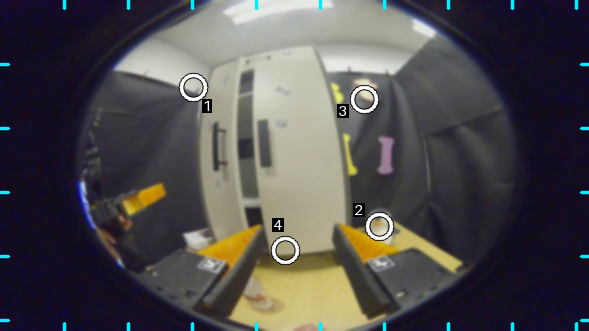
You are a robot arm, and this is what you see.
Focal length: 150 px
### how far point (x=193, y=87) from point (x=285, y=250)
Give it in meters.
1.465

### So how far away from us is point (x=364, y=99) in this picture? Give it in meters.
0.897

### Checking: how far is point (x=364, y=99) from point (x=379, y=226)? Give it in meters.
0.962

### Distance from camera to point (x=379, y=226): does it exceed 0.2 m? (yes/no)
yes

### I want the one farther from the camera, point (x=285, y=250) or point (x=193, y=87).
point (x=193, y=87)

